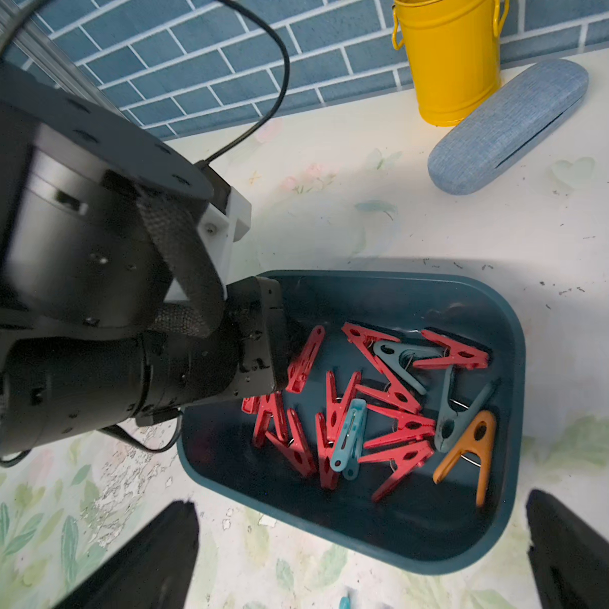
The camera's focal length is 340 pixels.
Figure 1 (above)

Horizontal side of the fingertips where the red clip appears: right
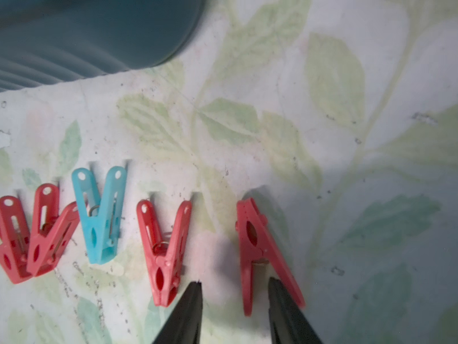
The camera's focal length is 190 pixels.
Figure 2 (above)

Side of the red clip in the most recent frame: left.
